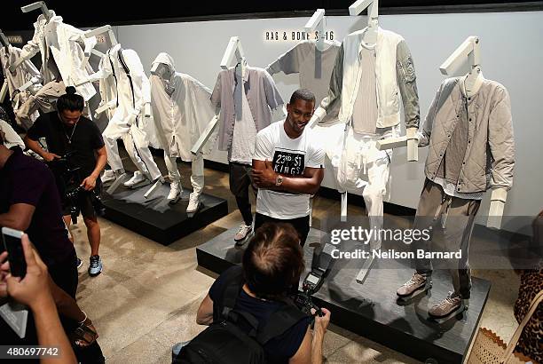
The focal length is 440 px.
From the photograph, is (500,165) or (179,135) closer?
(500,165)

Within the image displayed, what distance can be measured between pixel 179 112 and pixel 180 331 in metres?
2.16

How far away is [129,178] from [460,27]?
4.10 meters

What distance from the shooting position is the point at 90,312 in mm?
3420

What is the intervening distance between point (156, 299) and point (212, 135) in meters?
1.58

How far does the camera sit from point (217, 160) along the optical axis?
251 inches

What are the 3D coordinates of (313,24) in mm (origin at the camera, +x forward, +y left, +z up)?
(3236, -313, 1171)

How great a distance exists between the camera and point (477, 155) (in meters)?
2.48

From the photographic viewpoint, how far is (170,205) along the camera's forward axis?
4766 millimetres

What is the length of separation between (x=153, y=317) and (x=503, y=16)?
3.67 meters

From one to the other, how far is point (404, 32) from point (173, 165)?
2.69 m

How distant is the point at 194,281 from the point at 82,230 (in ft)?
5.74

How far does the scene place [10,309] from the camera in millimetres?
1181

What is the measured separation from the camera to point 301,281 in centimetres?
332

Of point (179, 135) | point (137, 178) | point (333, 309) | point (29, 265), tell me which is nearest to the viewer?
point (29, 265)

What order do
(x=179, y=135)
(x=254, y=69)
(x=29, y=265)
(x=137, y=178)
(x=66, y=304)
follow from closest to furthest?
(x=29, y=265), (x=66, y=304), (x=254, y=69), (x=179, y=135), (x=137, y=178)

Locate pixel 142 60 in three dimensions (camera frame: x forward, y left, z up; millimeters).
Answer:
(6375, 1892, 1775)

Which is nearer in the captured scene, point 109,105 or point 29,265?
point 29,265

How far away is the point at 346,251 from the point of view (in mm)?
3146

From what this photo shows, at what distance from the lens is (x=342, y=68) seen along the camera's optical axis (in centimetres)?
306

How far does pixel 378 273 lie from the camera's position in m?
3.36

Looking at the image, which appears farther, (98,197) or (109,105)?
(109,105)

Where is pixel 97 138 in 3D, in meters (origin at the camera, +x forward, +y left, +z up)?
(3.47, 1.39, 0.35)
